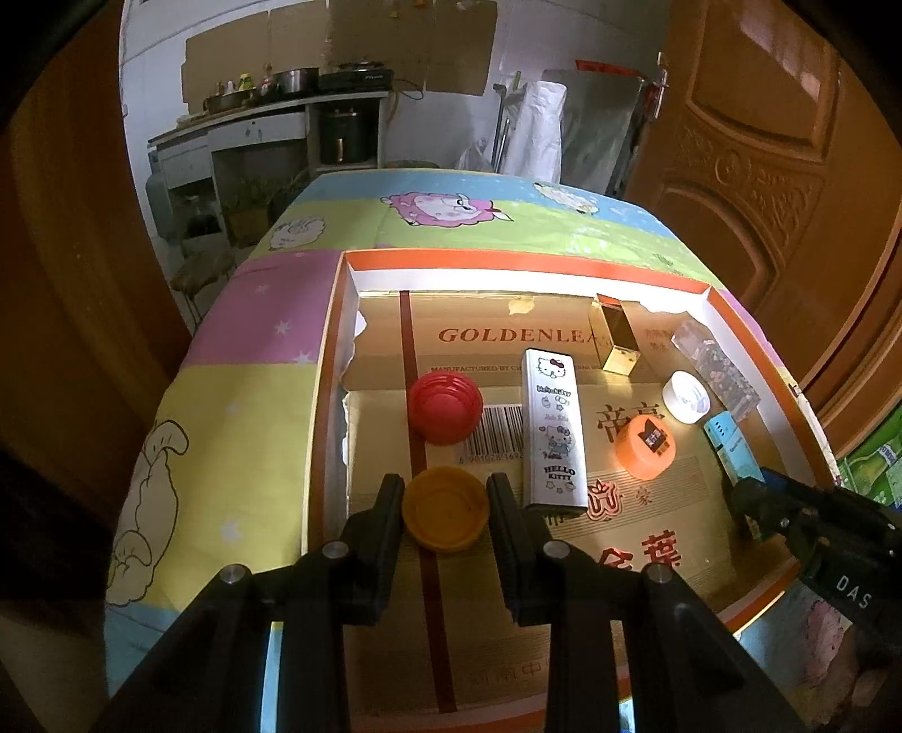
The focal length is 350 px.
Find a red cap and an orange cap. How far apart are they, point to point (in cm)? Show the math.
Red cap: pixel (446, 406), depth ≈ 14.2 cm
Orange cap: pixel (645, 446), depth ≈ 13.7 cm
Gap across the image ≈ 9.2 cm
Depth gap = 14.2 - 13.7 = 0.5 cm
Distance = √(gap across the image² + depth gap²) = √(9.2² + 0.5²) = 9.2 cm
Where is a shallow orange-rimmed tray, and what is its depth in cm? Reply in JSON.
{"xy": [524, 261], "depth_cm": 20.7}
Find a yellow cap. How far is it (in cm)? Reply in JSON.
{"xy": [446, 511], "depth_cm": 11.7}
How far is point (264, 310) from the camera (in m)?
0.197
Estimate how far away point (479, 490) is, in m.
0.119
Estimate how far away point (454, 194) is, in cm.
35.7
